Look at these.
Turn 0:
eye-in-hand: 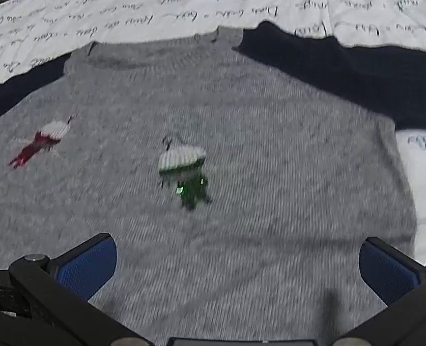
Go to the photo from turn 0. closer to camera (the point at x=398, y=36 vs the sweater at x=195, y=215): the sweater at x=195, y=215
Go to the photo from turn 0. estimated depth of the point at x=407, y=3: 38.8cm
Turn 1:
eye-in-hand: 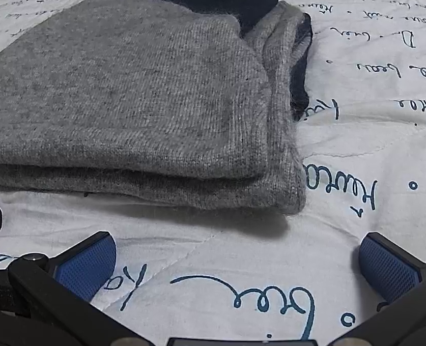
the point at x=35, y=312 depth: 7.5cm
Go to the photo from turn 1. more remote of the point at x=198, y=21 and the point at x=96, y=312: the point at x=198, y=21
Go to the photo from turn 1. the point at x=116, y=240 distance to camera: 14.5cm
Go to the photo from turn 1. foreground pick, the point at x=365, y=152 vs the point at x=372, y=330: the point at x=372, y=330
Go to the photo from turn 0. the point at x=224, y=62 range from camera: 34.3cm
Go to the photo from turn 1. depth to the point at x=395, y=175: 15.9cm
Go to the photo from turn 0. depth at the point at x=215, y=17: 43.0cm
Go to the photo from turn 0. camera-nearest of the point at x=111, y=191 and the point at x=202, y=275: the point at x=202, y=275
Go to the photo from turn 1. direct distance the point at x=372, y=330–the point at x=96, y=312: 5.3cm
